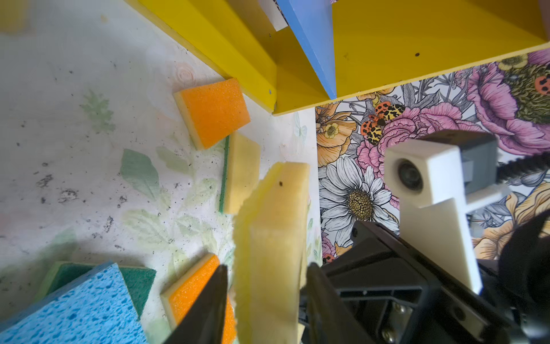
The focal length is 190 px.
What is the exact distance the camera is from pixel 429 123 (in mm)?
632

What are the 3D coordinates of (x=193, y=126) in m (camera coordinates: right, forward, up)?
(-0.092, 0.239, 0.045)

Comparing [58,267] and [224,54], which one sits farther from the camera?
[224,54]

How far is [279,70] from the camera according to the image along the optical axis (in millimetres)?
449

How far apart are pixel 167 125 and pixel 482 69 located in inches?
34.21

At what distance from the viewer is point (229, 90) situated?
296 millimetres

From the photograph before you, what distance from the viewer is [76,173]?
154 mm

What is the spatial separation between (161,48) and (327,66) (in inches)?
9.71

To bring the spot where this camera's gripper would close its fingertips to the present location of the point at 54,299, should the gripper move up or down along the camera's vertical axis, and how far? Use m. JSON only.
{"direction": "down", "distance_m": 0.026}

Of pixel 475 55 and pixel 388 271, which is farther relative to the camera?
pixel 475 55

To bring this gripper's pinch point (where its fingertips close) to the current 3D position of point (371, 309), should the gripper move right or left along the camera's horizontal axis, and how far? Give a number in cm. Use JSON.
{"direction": "right", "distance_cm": 6.8}

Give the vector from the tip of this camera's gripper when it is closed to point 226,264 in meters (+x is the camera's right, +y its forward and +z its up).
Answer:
(-0.061, 0.193, -0.086)

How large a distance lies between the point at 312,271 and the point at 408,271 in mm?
70

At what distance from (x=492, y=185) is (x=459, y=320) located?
7.0cm

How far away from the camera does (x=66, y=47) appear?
15.5cm

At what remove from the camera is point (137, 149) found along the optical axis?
0.19 m

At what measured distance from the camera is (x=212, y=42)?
0.28m

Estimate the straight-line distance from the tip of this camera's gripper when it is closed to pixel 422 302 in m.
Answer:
0.09

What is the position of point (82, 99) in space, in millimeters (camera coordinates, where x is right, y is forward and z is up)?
(-154, 161, 51)

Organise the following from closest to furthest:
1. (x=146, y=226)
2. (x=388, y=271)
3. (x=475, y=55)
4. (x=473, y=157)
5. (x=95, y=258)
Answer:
1. (x=473, y=157)
2. (x=388, y=271)
3. (x=95, y=258)
4. (x=146, y=226)
5. (x=475, y=55)

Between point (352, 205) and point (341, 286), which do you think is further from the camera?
point (352, 205)

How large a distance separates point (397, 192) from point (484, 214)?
693mm

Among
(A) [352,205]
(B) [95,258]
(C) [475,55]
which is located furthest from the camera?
(A) [352,205]

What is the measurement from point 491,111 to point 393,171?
2.391 ft

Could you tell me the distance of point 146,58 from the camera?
8.24 inches

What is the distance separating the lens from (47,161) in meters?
0.14

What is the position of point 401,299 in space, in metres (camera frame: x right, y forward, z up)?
(0.077, 0.111, -0.072)
